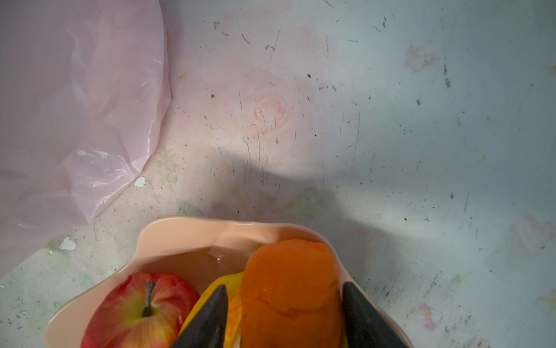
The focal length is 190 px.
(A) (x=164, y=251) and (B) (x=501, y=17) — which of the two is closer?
(A) (x=164, y=251)

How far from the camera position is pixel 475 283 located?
0.196 metres

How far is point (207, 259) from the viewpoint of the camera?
0.166 metres

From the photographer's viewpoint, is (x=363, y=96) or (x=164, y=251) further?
(x=363, y=96)

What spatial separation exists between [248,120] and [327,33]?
110 millimetres

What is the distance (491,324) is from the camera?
197 mm

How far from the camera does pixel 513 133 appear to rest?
19.2cm

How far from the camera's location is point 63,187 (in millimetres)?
194

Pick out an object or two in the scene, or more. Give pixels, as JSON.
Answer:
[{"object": "orange ball", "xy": [289, 271]}]

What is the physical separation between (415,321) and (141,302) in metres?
0.244

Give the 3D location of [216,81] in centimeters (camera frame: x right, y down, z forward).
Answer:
(-6.4, -9.1, 19.2)

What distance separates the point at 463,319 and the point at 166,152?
337 mm

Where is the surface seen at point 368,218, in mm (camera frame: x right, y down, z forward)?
(85, 34, 194)

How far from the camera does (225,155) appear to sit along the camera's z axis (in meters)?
0.193

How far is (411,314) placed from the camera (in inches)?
7.74

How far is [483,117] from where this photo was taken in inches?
7.54

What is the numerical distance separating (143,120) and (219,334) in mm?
198
